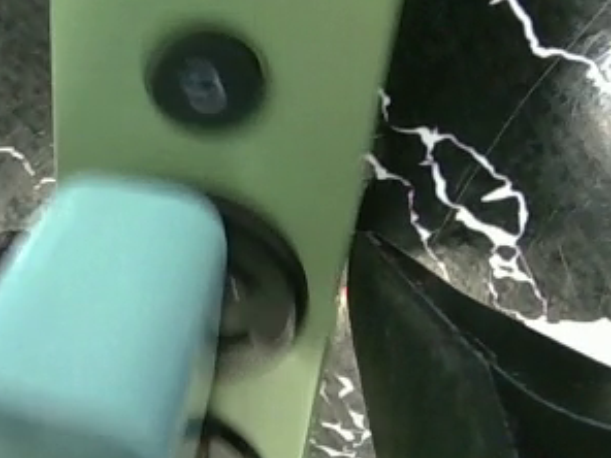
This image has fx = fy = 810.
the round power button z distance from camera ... 11 centimeters.
